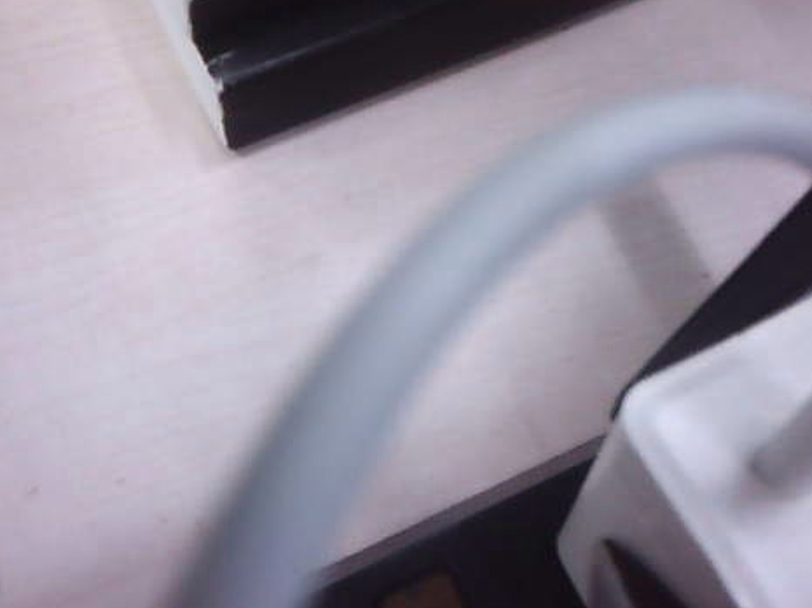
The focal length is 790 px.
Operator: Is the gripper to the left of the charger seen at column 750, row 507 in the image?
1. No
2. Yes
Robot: 2.
